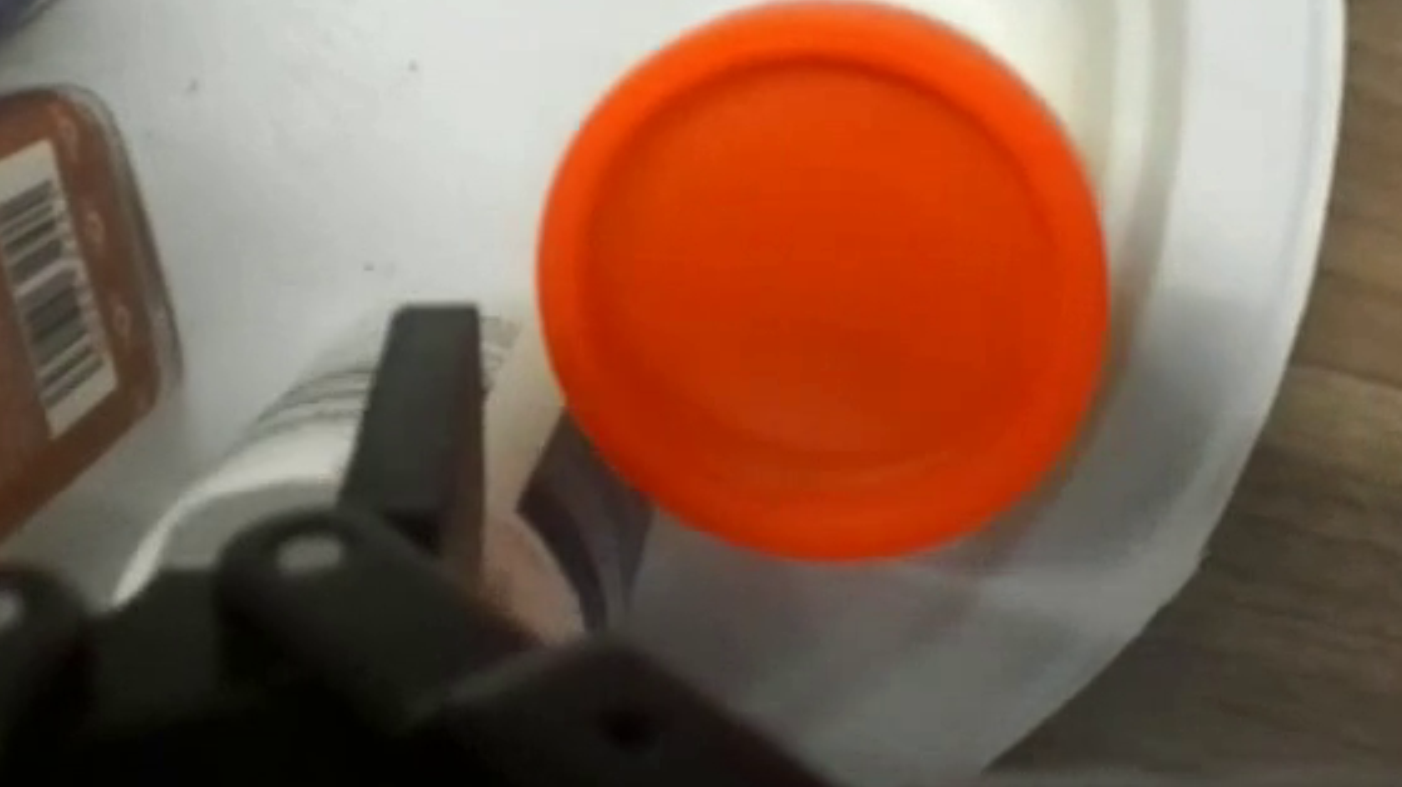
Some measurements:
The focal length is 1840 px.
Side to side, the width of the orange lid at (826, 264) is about 5.0 centimetres.
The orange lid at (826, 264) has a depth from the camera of 16.5 centimetres.
